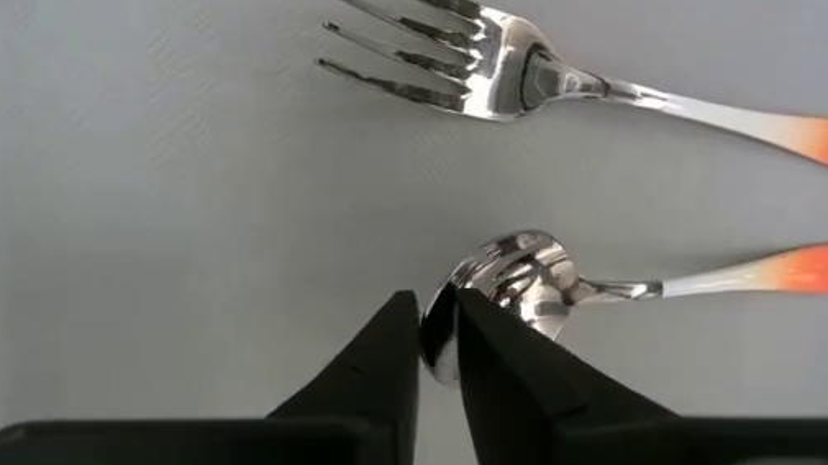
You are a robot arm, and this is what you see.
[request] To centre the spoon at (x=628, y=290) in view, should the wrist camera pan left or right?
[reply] right
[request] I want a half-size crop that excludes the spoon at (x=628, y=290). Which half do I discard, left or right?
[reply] right
